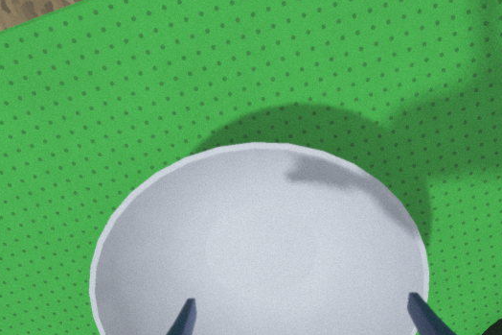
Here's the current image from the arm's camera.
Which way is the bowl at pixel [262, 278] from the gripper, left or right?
left
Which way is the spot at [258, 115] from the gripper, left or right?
left
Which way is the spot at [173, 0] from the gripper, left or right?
left
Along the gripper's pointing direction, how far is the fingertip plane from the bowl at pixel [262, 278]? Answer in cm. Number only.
12.0
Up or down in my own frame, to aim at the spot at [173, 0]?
up
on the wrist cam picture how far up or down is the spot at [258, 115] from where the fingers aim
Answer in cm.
up: 5.0
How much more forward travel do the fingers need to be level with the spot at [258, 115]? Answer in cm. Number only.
12.2
